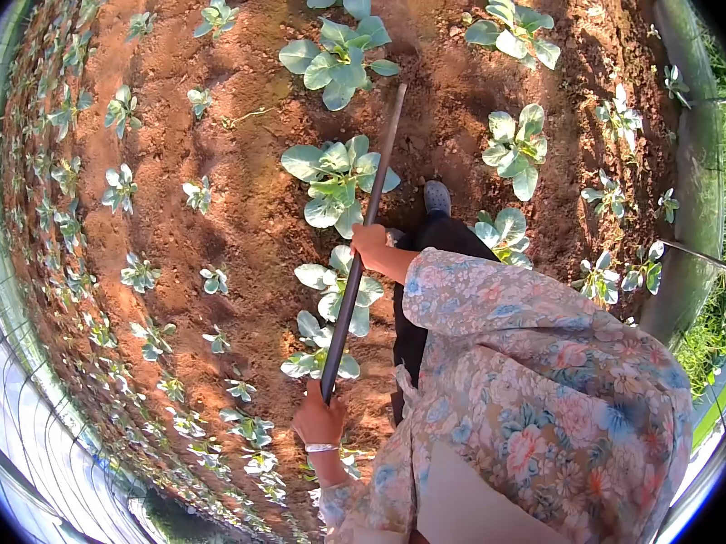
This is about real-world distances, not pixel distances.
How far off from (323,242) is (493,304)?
0.942 meters

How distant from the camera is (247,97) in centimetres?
92.9

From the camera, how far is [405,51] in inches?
32.07

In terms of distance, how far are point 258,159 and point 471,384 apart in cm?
117.3

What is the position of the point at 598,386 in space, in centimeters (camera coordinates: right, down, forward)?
(14.0, 6.9, 10.9)

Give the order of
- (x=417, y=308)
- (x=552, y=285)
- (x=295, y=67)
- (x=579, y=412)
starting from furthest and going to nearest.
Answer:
(x=295, y=67) > (x=417, y=308) > (x=552, y=285) > (x=579, y=412)

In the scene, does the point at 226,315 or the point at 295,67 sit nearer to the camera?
the point at 295,67

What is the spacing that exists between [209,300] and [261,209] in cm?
59.4

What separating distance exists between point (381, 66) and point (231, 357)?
1626 mm

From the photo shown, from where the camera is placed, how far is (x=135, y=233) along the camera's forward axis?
1131mm

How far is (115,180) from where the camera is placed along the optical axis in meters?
0.919

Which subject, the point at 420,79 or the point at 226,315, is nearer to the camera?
the point at 420,79

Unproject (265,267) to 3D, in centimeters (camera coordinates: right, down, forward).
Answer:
(-47.1, -1.7, 129.0)

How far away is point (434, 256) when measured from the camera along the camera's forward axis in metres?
0.391

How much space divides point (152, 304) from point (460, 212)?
1776mm

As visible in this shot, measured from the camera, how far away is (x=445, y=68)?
2.839ft

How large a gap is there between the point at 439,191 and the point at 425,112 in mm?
332

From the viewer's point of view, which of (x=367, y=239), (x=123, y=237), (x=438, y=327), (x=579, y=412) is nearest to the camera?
(x=579, y=412)

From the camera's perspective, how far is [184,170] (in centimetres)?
107.7

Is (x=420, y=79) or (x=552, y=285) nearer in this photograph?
(x=552, y=285)

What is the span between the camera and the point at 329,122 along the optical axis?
96.3cm

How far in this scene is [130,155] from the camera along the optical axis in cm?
97.4

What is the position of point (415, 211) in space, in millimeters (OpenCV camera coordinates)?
(222, -254, 1133)
